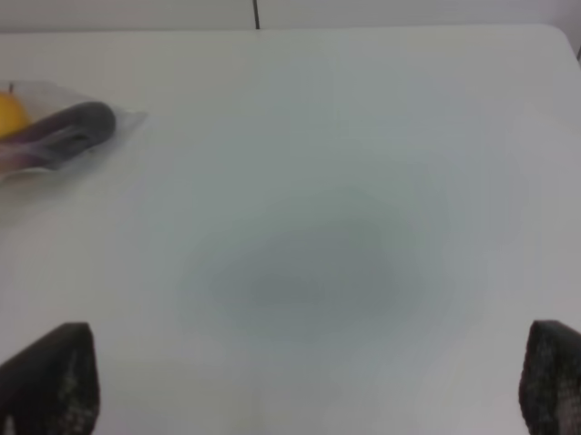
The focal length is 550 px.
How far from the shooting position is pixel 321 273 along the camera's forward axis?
0.42 meters

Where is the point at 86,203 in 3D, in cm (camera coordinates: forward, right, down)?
(48.5, -17.9, -1.2)

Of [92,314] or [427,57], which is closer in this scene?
[92,314]

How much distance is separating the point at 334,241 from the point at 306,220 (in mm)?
32

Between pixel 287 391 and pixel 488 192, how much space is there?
0.789 ft

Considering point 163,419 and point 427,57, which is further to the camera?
point 427,57

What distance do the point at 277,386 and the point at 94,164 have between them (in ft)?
0.94

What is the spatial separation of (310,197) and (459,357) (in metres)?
0.18

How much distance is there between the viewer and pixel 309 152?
0.51 meters

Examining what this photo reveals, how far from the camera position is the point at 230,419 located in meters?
0.35

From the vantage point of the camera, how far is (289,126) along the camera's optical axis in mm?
539

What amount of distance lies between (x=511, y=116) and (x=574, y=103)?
0.07 m

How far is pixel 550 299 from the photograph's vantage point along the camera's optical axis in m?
0.39

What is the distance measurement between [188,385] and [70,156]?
263mm

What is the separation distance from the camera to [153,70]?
61.6cm

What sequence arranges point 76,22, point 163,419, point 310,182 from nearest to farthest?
1. point 163,419
2. point 310,182
3. point 76,22

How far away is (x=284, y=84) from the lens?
0.59 metres

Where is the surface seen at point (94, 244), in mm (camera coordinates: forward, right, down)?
(453, -161, 22)

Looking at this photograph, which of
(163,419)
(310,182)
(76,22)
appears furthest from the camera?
(76,22)

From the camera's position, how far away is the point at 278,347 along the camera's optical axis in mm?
378

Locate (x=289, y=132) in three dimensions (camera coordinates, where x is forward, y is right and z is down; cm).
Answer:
(53.2, -0.1, -8.3)

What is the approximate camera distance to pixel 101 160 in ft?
1.71

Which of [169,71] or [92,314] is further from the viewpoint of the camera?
[169,71]
